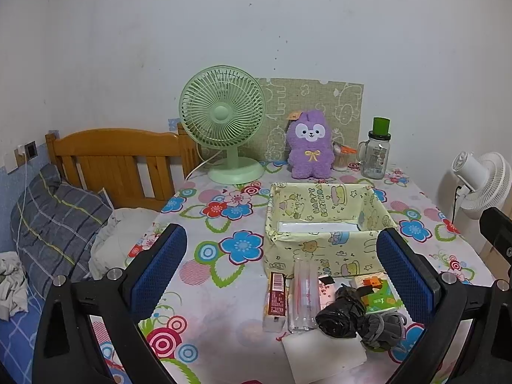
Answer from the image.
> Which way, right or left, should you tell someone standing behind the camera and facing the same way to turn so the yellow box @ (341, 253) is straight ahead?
right
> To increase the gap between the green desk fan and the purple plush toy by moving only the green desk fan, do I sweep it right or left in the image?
left
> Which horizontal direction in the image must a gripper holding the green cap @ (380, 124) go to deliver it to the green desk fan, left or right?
left
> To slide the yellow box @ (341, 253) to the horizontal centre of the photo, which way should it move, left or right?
left
